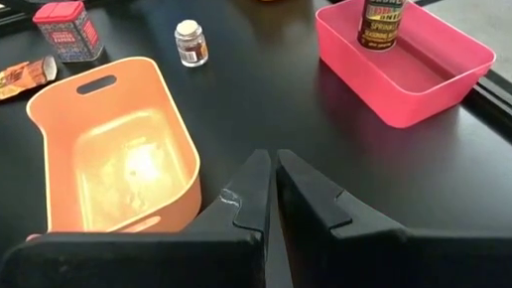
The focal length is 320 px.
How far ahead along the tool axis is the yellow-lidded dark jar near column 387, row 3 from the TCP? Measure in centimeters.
28.9 centimeters
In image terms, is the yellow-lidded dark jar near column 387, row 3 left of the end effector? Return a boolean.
false
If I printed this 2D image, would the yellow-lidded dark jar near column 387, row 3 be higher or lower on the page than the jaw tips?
higher
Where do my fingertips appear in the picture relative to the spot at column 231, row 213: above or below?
above
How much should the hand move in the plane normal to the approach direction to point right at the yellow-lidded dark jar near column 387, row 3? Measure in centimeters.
14.9 centimeters to the right, 4.4 centimeters up
